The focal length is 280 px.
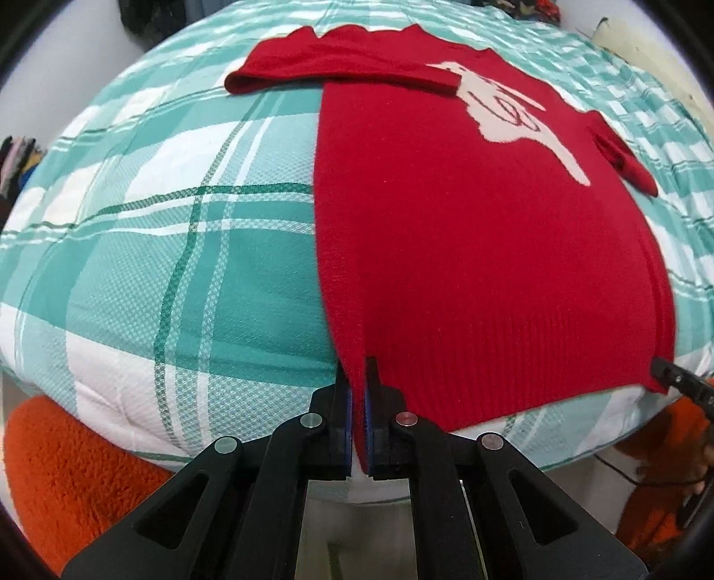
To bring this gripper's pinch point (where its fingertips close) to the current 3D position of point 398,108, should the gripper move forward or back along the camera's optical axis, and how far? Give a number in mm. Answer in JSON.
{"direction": "forward", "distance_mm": 31}

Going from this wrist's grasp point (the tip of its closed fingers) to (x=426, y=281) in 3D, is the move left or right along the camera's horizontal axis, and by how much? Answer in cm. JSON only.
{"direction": "right", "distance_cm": 3.0}

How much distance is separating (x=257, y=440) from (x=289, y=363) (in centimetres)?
3.6

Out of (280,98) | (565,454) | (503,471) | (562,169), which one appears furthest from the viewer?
(280,98)

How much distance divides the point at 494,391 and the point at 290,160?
15.3cm

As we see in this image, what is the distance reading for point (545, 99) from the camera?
0.225 meters

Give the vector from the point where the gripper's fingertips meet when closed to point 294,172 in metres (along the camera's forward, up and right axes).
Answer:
(0.003, 0.099, -0.031)

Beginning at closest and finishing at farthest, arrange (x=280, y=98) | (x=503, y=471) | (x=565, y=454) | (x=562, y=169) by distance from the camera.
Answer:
(x=503, y=471)
(x=565, y=454)
(x=562, y=169)
(x=280, y=98)

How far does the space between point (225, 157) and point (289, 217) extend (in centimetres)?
7.2

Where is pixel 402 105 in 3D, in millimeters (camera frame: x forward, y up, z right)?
(164, 138, 36)

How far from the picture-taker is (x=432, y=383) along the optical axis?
0.100 m

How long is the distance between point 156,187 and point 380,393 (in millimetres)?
177

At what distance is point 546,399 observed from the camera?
0.326 ft

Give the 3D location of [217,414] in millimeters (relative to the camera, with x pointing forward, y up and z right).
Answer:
(98, -50, -57)

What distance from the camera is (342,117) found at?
153 mm

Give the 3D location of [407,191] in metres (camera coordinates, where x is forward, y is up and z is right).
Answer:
(0.125, 0.050, 0.026)

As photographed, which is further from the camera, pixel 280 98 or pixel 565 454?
pixel 280 98

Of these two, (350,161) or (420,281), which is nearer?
(420,281)

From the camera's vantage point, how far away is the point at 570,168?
0.155 meters

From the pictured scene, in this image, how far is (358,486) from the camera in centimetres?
10.9

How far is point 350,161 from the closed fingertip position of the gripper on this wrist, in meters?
0.105

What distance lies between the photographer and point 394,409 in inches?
3.14

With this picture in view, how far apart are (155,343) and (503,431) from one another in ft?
0.523

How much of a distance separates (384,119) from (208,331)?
0.527 ft

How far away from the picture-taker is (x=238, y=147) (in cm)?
14.5

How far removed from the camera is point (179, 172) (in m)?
0.139
